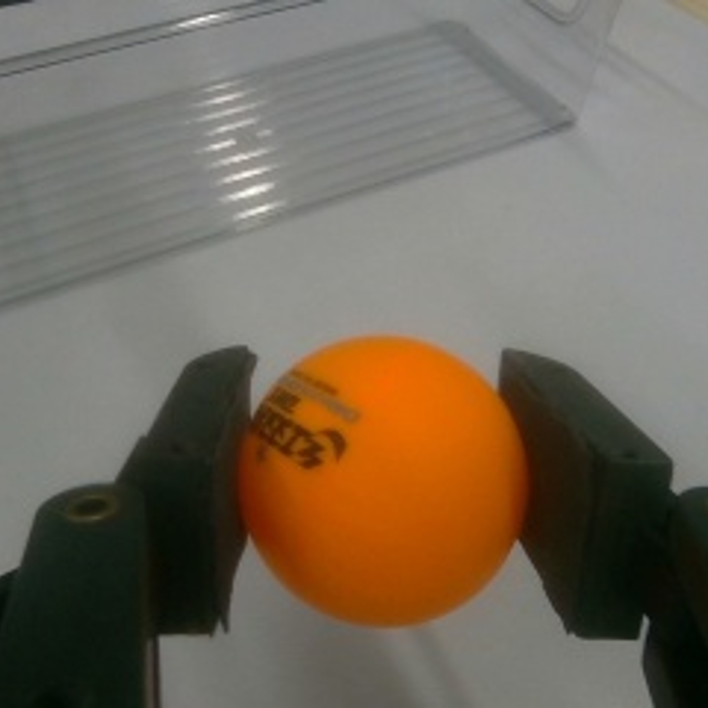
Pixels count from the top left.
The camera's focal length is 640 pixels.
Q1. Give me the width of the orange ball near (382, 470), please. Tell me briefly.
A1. The orange ball near (382, 470) is roughly 3.2 cm across.

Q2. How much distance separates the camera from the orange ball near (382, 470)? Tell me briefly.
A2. The range from the camera to the orange ball near (382, 470) is 6.3 cm.

